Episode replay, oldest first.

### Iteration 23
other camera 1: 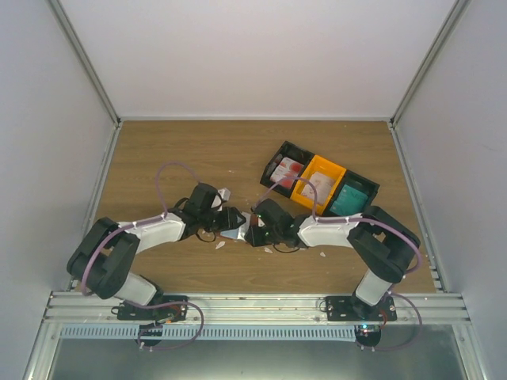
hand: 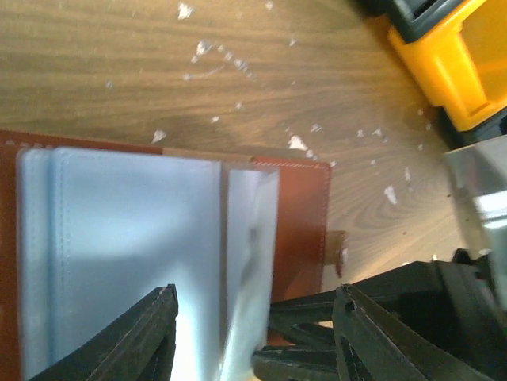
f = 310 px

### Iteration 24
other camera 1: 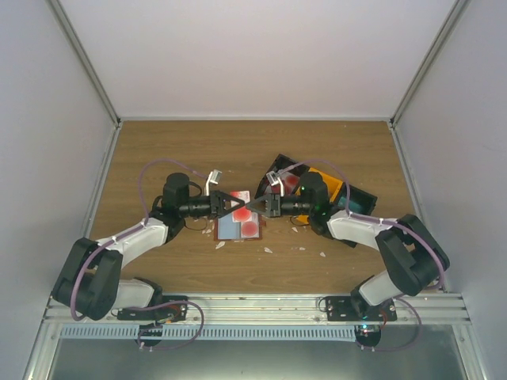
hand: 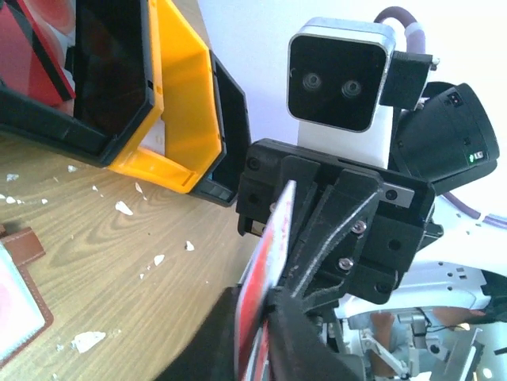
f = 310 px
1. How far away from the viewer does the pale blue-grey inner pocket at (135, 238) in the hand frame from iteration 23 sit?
10.6 cm, roughly.
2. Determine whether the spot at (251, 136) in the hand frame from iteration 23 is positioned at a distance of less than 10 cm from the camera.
No.
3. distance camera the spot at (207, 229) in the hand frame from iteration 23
12.6 cm, roughly.
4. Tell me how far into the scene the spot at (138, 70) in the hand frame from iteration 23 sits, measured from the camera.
The depth is 11.4 cm.
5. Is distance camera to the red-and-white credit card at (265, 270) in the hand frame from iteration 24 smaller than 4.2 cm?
No.
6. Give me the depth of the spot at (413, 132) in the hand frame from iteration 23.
26.9 cm from the camera.
